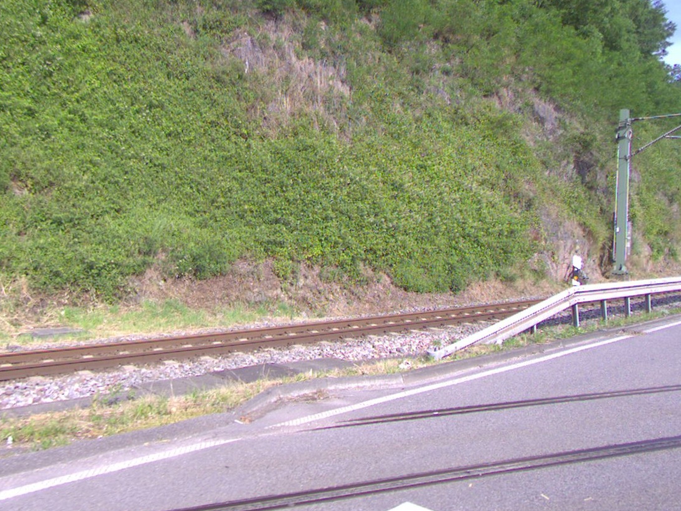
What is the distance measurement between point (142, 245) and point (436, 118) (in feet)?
55.6

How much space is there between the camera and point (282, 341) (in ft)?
33.3

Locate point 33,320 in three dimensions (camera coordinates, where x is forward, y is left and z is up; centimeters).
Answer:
(1112, 588, -121)

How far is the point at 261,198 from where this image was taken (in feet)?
58.1

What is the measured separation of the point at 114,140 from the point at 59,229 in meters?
4.38

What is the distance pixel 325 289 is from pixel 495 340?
23.3ft

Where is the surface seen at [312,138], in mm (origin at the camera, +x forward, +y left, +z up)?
(20733, 976, 3750)

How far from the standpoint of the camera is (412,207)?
835 inches

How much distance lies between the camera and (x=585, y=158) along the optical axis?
33875 millimetres

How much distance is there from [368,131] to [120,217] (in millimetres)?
12083

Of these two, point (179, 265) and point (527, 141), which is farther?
point (527, 141)

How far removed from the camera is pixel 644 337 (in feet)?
37.1

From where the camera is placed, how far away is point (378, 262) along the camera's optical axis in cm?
1849

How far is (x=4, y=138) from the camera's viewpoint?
14.5m

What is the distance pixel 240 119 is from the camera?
1968cm

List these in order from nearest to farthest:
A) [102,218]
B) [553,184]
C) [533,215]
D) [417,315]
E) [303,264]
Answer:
[102,218] < [417,315] < [303,264] < [533,215] < [553,184]

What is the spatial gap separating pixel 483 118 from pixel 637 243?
1091cm

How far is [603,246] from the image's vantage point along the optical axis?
106 feet

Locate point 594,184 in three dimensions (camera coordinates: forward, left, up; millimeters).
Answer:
(33492, -12637, 3488)

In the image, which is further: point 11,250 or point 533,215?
point 533,215

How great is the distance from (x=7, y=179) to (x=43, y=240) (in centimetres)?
233

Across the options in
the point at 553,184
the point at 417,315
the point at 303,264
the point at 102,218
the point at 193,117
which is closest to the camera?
the point at 102,218

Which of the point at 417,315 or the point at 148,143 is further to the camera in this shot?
the point at 148,143
